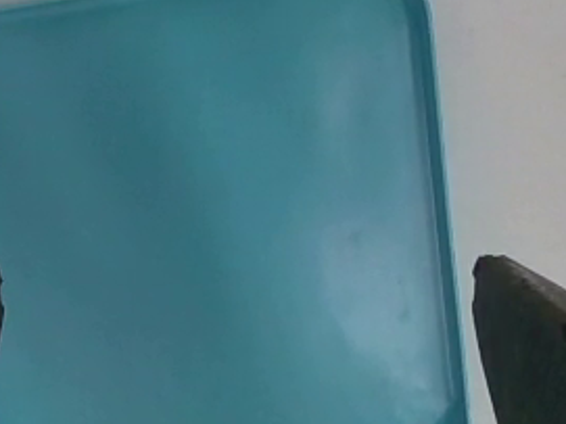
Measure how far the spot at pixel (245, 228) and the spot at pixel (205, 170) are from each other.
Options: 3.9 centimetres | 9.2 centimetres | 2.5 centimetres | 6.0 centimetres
2.5 centimetres
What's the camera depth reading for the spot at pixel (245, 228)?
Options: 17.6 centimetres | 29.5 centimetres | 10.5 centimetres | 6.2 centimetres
29.5 centimetres
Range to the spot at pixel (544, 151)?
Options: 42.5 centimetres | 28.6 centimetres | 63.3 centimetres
28.6 centimetres
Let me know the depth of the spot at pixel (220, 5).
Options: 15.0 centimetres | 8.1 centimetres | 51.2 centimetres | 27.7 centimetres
27.7 centimetres
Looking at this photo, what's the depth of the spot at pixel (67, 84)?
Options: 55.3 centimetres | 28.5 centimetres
28.5 centimetres
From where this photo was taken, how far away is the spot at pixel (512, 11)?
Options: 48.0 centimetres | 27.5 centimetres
27.5 centimetres
